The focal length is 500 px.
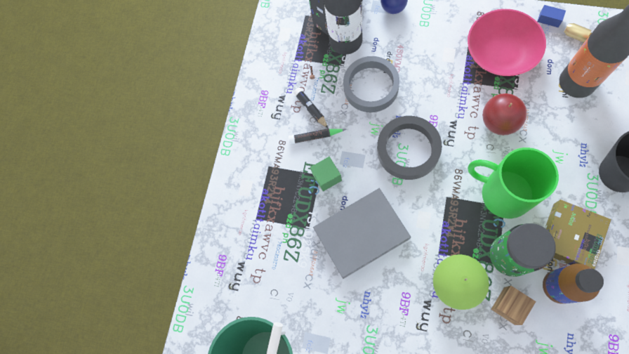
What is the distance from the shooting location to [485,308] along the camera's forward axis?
74.8 centimetres

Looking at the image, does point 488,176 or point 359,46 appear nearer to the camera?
point 488,176

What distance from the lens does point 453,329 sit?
0.745 meters

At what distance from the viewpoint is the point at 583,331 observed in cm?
72.5

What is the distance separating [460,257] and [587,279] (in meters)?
0.162

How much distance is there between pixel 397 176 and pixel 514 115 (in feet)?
0.666

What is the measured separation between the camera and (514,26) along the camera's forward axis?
860 mm

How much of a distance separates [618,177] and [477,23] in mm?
336

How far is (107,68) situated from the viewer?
195.6cm

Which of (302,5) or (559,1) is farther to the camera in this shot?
(559,1)

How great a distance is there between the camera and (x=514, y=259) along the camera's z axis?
0.665 meters

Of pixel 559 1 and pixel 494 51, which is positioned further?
pixel 559 1

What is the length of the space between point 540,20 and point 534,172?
0.296 m

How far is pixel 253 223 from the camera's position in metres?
0.824

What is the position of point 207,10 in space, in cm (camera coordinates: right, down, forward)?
(-42.8, -66.3, 198.2)

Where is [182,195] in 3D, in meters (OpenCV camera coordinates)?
(-0.472, 0.066, 1.771)

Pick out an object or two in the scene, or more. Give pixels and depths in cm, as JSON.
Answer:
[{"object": "bottle", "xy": [573, 284], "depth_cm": 65.8}, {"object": "block", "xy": [551, 16], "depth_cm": 85.0}, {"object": "plug", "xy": [577, 31], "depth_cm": 83.7}]

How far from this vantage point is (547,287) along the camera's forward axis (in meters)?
0.727
